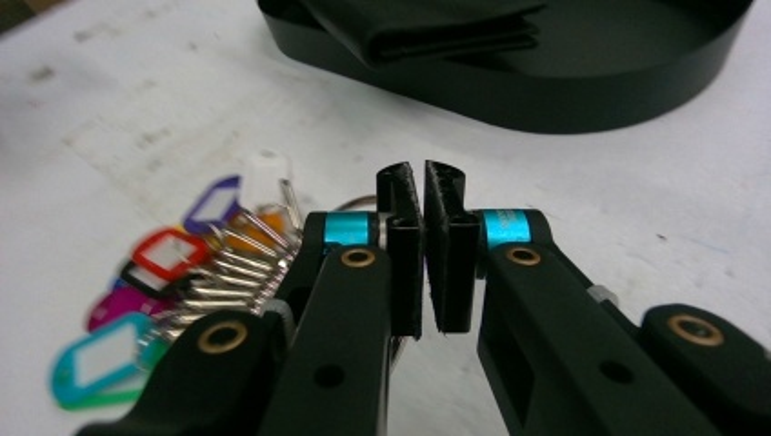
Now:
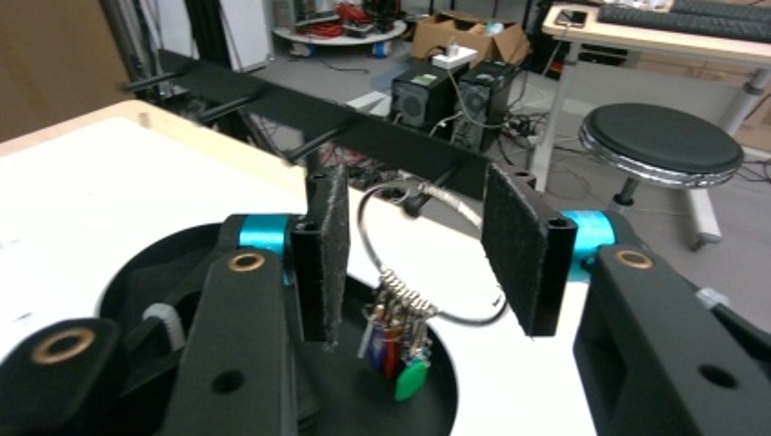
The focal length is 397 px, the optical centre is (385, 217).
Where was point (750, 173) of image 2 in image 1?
out of view
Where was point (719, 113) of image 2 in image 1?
out of view
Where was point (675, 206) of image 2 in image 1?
out of view
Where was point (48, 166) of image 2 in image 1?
out of view
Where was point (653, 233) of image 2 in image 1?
out of view
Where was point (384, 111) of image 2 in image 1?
out of view
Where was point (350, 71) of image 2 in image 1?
out of view
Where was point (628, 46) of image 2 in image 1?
out of view
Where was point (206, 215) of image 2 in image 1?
out of view
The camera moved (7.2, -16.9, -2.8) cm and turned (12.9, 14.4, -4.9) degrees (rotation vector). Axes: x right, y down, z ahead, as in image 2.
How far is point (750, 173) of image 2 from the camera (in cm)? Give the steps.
Match in image 1: out of view, so can't triangulate
Depth by eye ~ 175.2 cm
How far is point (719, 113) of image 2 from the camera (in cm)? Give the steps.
Match in image 1: out of view, so can't triangulate
Depth by eye ~ 142.9 cm
